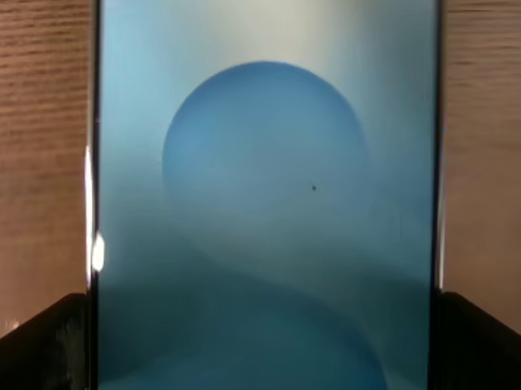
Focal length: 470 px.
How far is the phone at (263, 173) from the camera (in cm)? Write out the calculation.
Real span ≈ 6.8 cm
Edge pixels: (89, 172), (439, 175)
Apparent span = √((439 - 89)² + (175 - 172)²) = 350 px
Depth = focal length · real span / apparent span = 470 · 6.8 / 350 = 9.1 cm
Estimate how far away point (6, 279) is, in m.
0.122
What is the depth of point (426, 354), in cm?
9.2
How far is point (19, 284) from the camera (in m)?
0.123
